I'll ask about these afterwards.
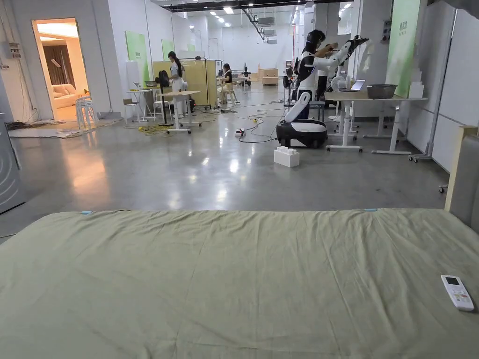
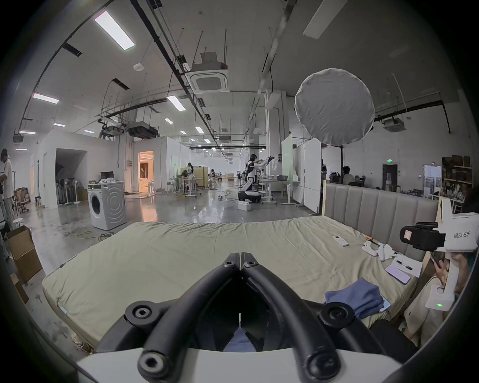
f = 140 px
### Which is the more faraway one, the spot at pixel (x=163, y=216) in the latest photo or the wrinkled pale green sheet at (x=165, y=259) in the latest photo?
spot at pixel (x=163, y=216) in the latest photo

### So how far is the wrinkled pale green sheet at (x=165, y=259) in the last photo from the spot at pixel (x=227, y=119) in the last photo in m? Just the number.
9.07

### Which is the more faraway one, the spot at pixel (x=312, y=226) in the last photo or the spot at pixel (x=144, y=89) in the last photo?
spot at pixel (x=144, y=89) in the last photo

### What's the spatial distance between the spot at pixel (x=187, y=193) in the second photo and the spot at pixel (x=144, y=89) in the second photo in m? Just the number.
5.48

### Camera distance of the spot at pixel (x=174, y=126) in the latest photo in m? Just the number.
7.33

